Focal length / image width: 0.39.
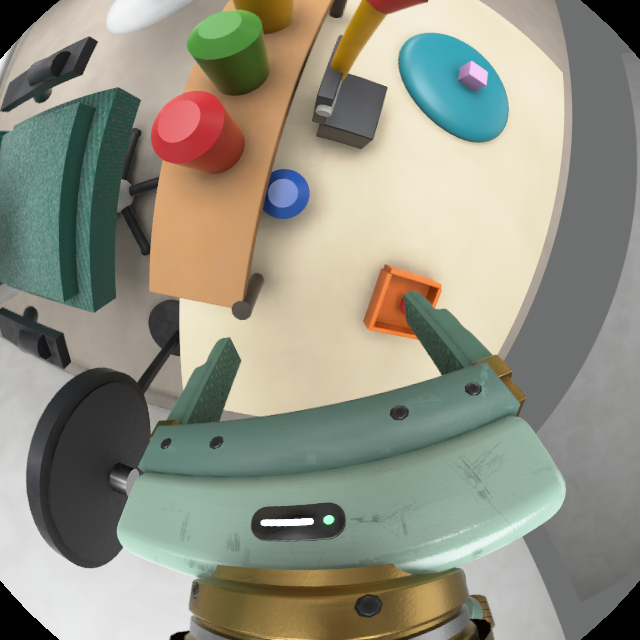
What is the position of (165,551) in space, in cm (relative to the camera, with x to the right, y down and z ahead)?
(-3.4, 5.2, 3.0)

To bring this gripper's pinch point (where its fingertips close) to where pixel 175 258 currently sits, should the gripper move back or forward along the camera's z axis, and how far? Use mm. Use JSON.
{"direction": "forward", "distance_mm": 82}

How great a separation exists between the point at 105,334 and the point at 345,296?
1746mm

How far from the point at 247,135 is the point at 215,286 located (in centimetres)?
16.3

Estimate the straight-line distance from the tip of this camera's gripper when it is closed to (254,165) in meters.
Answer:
0.176

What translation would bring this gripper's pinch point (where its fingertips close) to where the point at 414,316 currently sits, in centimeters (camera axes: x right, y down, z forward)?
(5.3, -0.8, -2.3)

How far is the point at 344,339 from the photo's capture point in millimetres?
437

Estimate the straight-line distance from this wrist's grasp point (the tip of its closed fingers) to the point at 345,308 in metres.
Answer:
0.264

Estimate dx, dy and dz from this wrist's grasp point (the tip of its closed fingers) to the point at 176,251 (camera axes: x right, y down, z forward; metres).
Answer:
(-0.153, -0.080, 0.079)

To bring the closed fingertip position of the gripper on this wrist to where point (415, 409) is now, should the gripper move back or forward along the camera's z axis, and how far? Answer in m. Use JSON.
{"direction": "back", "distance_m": 0.097}

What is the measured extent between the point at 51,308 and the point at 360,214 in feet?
7.439

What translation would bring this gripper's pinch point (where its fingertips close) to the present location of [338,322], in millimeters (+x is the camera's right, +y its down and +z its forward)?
(33, -2, 269)

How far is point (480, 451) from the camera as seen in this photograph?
0.126 feet

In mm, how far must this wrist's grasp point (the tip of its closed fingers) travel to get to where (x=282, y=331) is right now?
274

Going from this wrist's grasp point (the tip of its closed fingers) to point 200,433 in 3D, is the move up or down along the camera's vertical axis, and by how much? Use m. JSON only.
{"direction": "down", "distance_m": 0.029}

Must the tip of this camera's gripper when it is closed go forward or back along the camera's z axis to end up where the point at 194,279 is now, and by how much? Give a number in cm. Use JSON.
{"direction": "forward", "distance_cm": 9.5}

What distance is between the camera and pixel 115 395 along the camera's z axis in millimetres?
534

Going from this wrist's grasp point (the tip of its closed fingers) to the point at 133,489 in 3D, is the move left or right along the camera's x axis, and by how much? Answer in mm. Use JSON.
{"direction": "left", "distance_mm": 52}

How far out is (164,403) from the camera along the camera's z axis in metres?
1.428

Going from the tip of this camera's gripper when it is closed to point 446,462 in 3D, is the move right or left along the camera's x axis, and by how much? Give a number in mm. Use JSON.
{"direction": "right", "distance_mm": 27}
